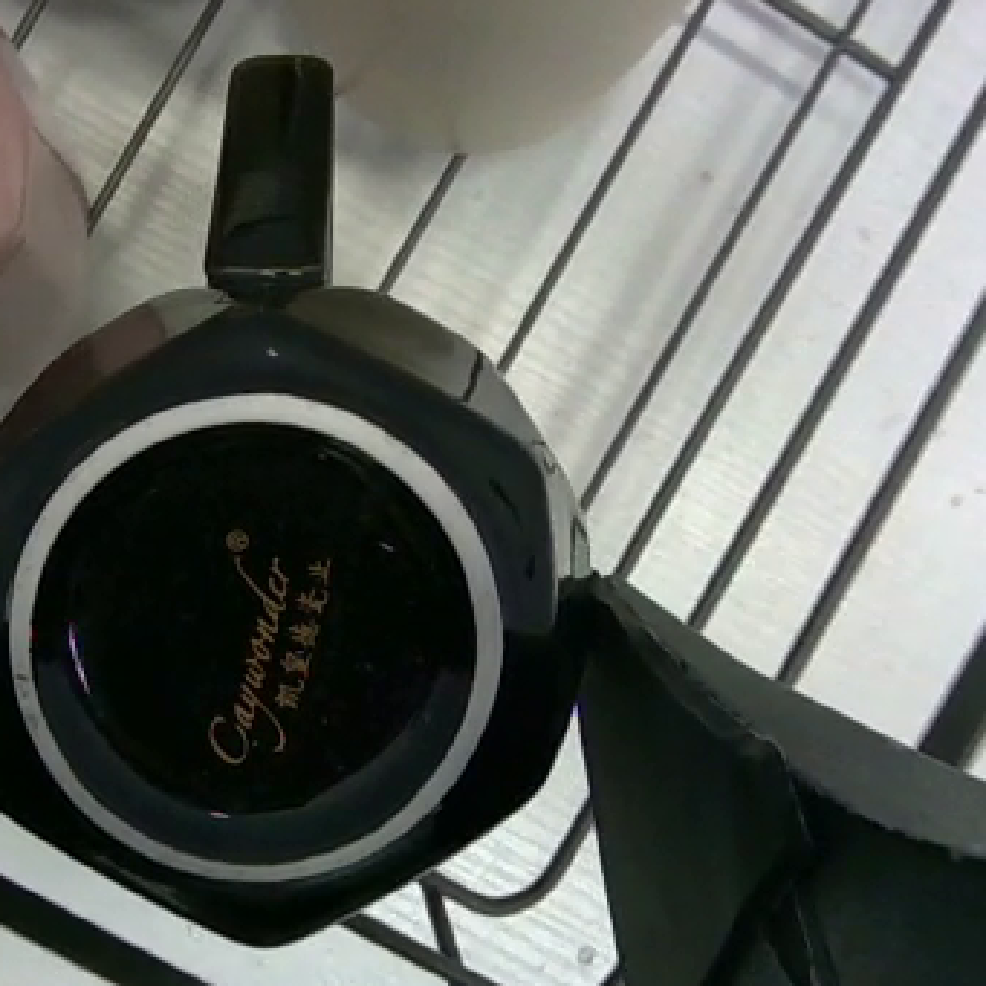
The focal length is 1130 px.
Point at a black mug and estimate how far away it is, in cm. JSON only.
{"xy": [273, 536], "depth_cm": 11.8}
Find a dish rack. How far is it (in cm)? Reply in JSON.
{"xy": [756, 287], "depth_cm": 26.6}
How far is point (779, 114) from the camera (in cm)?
26.5
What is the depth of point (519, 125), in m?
0.219
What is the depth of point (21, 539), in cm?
11.8
